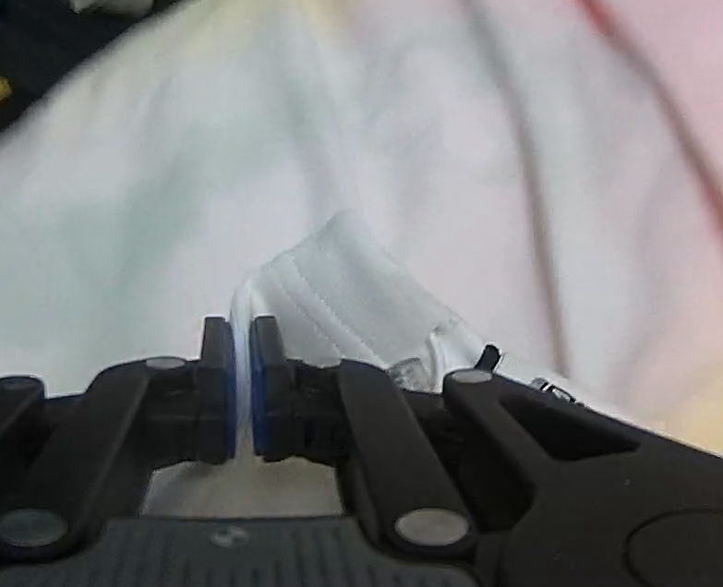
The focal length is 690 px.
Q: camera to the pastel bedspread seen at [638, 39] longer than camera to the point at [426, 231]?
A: yes
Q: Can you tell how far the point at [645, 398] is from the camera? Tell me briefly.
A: I'd estimate 17.0 cm.
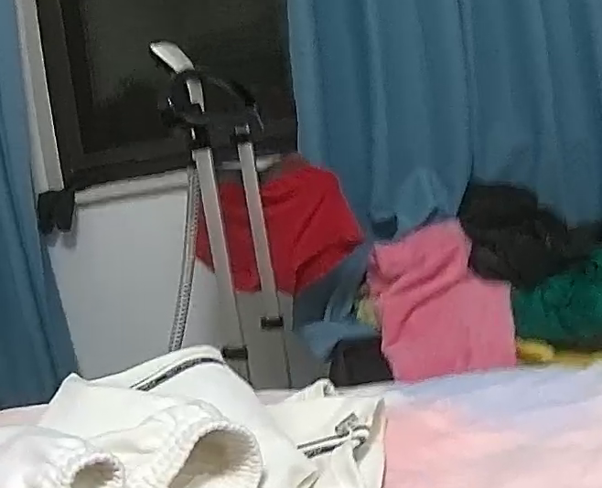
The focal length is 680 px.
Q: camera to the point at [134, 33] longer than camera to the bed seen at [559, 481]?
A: yes
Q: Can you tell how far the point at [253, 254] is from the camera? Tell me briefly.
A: I'd estimate 143.2 cm.
